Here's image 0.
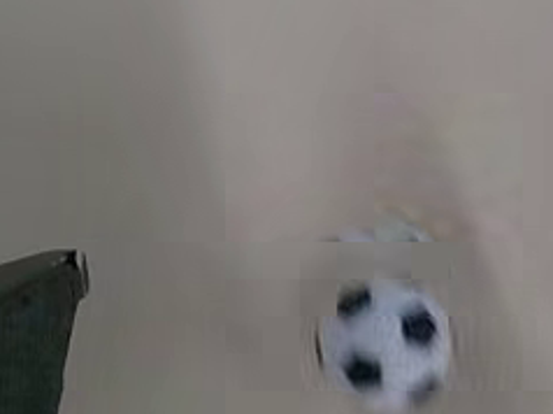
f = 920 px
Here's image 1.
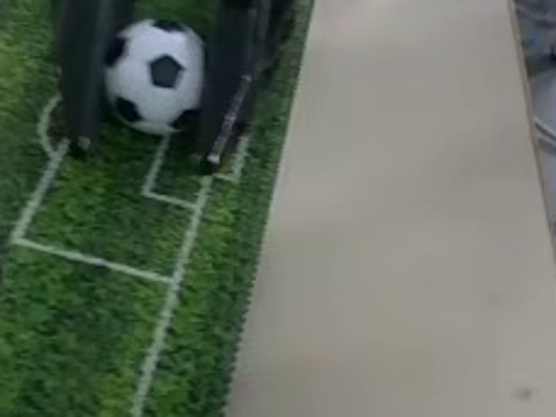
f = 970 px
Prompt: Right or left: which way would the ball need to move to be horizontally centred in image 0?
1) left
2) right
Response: 1

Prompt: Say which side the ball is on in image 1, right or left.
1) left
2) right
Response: 1

